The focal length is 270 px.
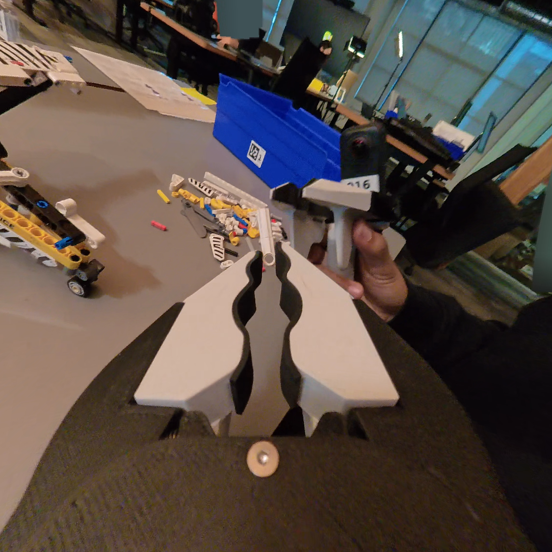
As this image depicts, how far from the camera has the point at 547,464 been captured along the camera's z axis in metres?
0.179

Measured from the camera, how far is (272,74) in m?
2.404

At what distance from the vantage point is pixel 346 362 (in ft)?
0.243

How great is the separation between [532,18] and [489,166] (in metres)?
4.414

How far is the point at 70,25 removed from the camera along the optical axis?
10.883 feet

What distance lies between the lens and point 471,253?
3805 mm

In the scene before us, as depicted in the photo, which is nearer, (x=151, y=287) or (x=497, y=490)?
(x=497, y=490)

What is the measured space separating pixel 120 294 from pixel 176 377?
0.526 ft

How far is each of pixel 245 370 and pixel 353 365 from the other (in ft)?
0.097

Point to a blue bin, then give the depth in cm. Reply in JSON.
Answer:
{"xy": [269, 130], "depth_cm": 43.7}

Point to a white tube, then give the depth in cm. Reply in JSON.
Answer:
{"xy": [265, 233], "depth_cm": 14.4}

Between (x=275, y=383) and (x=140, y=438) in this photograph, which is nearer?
(x=140, y=438)

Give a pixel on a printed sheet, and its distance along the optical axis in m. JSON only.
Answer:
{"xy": [141, 88], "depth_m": 0.558}

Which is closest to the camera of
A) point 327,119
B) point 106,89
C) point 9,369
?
point 9,369

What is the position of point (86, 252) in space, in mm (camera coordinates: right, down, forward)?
(-124, -15, 171)

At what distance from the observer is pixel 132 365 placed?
0.071 meters

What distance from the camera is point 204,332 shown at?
3.23 inches

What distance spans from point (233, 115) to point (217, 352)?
51.6cm

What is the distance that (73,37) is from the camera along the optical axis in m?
3.018

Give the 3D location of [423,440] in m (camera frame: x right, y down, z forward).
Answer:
(0.031, 0.035, 0.058)

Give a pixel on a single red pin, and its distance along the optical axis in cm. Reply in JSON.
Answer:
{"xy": [158, 225], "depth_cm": 26.9}
